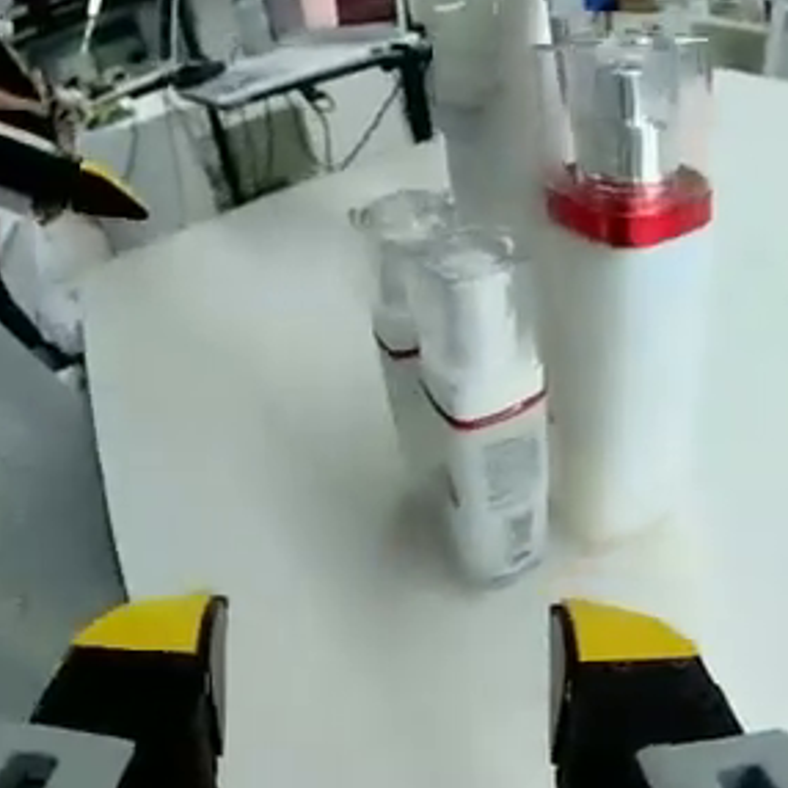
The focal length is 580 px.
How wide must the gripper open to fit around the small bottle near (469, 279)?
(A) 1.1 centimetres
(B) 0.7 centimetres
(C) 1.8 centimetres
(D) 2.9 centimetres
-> (D)
